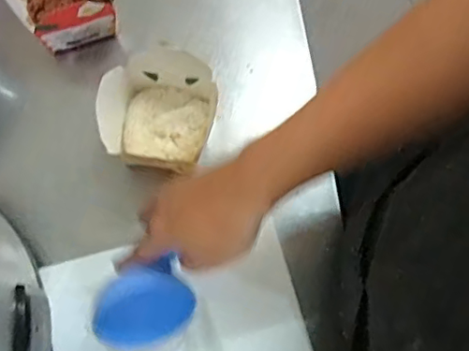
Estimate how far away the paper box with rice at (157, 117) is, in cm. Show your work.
Edges: (159, 46), (159, 170)
Actual span ≈ 14.7 cm
Span in the image = 170 - 46 = 124 px
Focal length ≈ 580 px
Distance from the camera = focal length · actual span / span in the image = 580 · 14.7 / 124 = 68.8 cm
